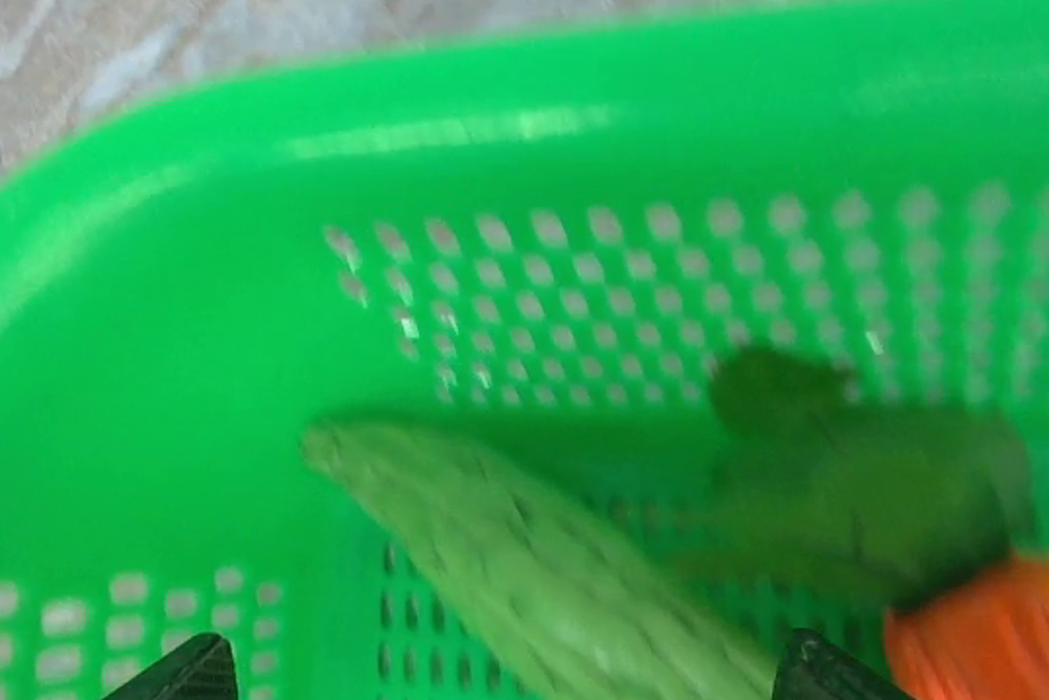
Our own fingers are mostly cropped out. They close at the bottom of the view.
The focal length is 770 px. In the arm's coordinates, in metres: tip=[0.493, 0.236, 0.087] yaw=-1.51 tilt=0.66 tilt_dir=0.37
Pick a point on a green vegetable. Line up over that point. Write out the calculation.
Green vegetable: at (578, 601)
Spot straight below the gripper: (553, 634)
Error right in the picture ≈ 0.004 m
Error up in the picture ≈ 0.006 m
Picture right, in the arm's axes = (cos(yaw), sin(yaw)) = (cos(-1.51), sin(-1.51)) = (0.061, -0.998)
Picture up, in the arm's axes = (-sin(yaw), cos(yaw)) = (0.998, 0.061)
Move = error right * picture right + error up * picture up = 0.004 * (0.061, -0.998) + 0.006 * (0.998, 0.061) = (0.006, -0.004) m
Goal = tip + move = (0.493, 0.236) + (0.006, -0.004) = (0.499, 0.232) m
Distance to move = sqrt(0.006^2 + (-0.004)^2) = 0.007 m
Lined up before the move (within 0.02 m)? 0.007 < 0.02, so yes
